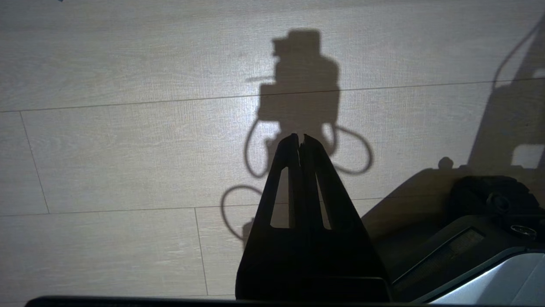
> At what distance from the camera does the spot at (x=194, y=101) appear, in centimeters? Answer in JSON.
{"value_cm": 48.3}
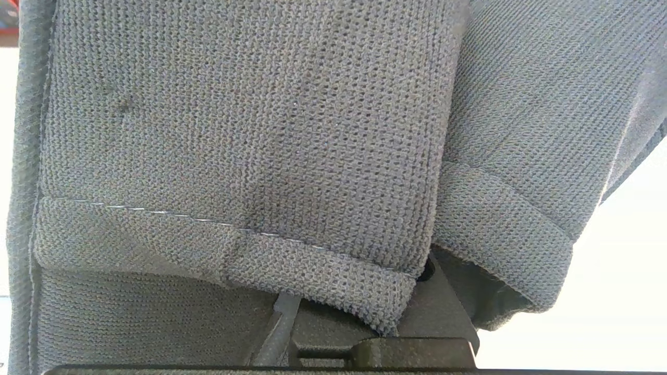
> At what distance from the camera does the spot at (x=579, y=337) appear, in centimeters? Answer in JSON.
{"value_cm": 62.3}
